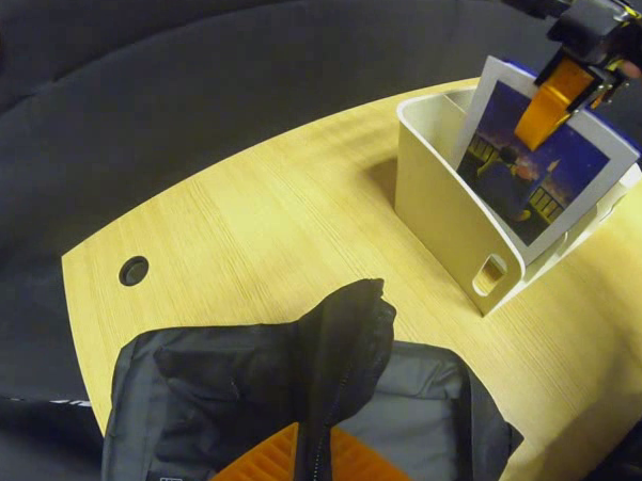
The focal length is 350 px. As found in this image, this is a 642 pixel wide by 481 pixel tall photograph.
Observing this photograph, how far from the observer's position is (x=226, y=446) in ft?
0.884

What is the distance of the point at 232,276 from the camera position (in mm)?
458

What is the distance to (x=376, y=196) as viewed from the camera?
0.525 metres

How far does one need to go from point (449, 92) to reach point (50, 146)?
0.533 m

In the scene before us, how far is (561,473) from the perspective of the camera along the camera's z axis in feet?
0.848

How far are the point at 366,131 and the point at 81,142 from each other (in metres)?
0.484

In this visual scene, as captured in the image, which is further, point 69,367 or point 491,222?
point 69,367

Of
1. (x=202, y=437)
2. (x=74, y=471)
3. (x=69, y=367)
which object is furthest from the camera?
(x=69, y=367)

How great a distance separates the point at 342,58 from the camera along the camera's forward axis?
50.9 cm

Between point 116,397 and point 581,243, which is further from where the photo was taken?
point 581,243

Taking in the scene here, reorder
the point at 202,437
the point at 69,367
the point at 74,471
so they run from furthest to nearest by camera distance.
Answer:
the point at 69,367, the point at 74,471, the point at 202,437

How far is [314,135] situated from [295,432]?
591 mm

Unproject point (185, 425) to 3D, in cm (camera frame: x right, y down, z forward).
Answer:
(-13.9, 20.9, 27.9)

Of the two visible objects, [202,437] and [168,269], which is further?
[168,269]

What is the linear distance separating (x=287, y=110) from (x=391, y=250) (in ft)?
1.093

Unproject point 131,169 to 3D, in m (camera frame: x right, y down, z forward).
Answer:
(-0.298, -0.144, 0.481)

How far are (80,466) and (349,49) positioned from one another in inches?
38.06

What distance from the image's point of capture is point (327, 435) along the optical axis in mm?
119

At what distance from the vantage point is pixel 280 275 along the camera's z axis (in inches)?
17.84

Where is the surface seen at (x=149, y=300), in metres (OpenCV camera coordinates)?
(-0.252, 0.092, 0.447)

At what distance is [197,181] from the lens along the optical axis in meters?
0.578

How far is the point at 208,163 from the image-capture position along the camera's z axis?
580 mm

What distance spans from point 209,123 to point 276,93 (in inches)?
4.75
